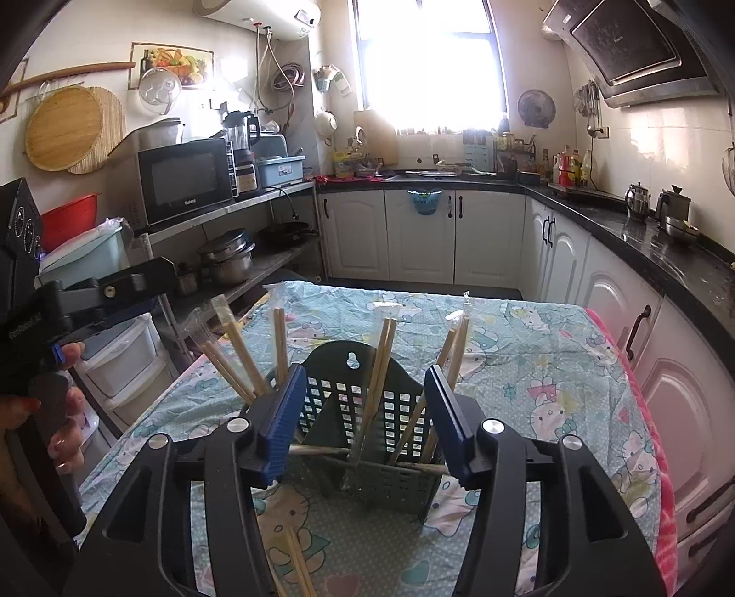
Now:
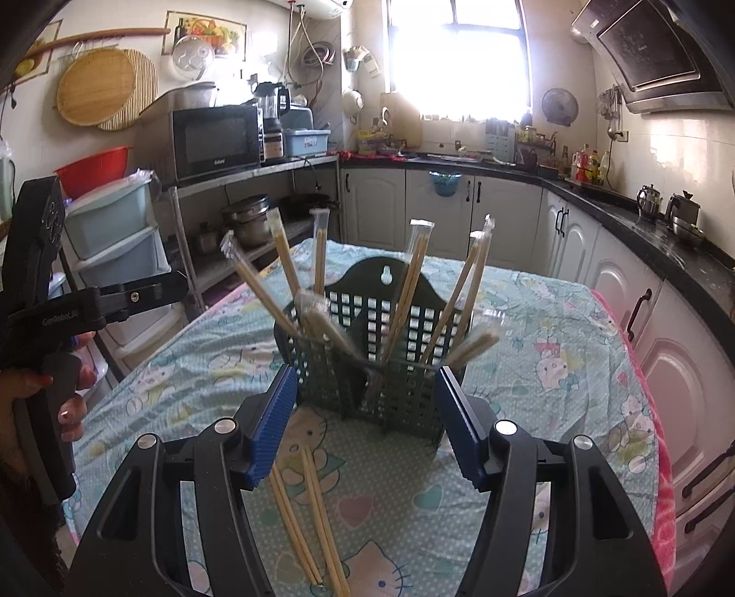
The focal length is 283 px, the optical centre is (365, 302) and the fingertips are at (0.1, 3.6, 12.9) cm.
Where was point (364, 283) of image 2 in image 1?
[330, 367]
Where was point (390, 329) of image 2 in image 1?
[364, 411]
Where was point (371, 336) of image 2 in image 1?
[346, 416]
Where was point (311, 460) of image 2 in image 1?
[296, 540]
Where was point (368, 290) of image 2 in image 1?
[335, 375]
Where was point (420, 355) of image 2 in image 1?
[399, 434]
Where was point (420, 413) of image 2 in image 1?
[404, 487]
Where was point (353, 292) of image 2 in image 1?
[320, 377]
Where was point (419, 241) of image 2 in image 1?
[386, 321]
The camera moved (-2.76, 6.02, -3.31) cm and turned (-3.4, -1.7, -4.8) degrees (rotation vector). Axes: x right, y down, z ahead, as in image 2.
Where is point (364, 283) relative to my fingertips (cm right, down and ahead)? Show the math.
Match in image 1: (330, 367)
Lens distortion: small
Without the rotation = (330, 367) rotated by (3.4, 1.7, 4.8) degrees = (334, 347)
Parallax in y = 347 - 283 = 64 px
Pixels from centre = 347 - 302 = 45 px
Depth = (focal length × move down - pixels from centre × move ahead) / parallax = (283 × 6.02 - 45 × (-3.31)) / 64 = (1703.66 - (-148.95)) / 64 = 1852.61 / 64 = 28.9 cm
Right of the camera = (x - centre x) × depth / focal length = (364 - 365) × 28.9 / 283 = -0.1 cm
Down from the camera = (y - centre y) × depth / focal length = (283 - 302) × 28.9 / 283 = -1.9 cm
From the fingertips = (right, down, depth) - fingertips = (-0.1, -1.9, 28.9) - (0.1, 3.6, 12.9) = (-0.2, -5.5, 16.0) cm
Between the fingers? no
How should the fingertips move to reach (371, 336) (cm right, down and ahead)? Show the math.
Match in image 1: (346, 416)
Lens distortion: too large to triangulate
Depth ≈ 31.2 cm
Right of the camera = (x - centre x) × depth / focal length = (371 - 365) × 31.2 / 283 = 0.7 cm
Down from the camera = (y - centre y) × depth / focal length = (336 - 302) × 31.2 / 283 = 3.7 cm
From the fingertips = (right, down, depth) - fingertips = (0.7, 3.7, 31.2) - (0.1, 3.6, 12.9) = (0.6, 0.1, 18.3) cm
Between the fingers? no
